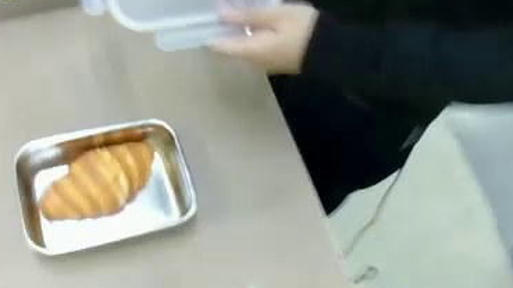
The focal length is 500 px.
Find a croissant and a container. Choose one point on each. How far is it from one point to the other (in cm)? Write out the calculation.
Croissant: at (104, 178), depth ≈ 53.7 cm
Container: at (163, 203), depth ≈ 58.1 cm
Gap in the image plane ≈ 6.7 cm
Depth gap = 58.1 - 53.7 = 4.4 cm
Total distance = √(gap in the image plane² + depth gap²) = √(6.7² + 4.4²) = 8.0 cm
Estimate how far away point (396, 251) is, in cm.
158.0
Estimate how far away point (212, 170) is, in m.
0.608
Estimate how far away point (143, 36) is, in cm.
67.7
